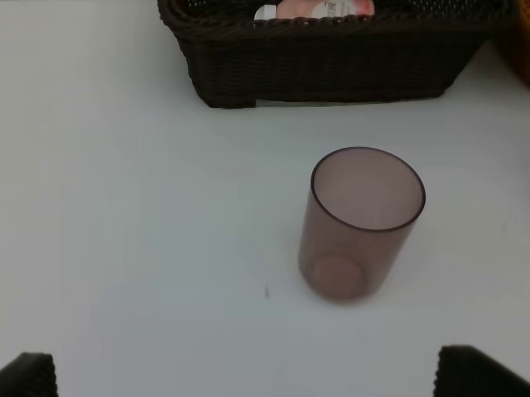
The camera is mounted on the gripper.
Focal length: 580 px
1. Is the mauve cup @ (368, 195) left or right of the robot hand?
Right.
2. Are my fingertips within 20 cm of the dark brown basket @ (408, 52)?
No.
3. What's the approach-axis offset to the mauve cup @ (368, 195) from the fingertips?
Still 0.263 m.
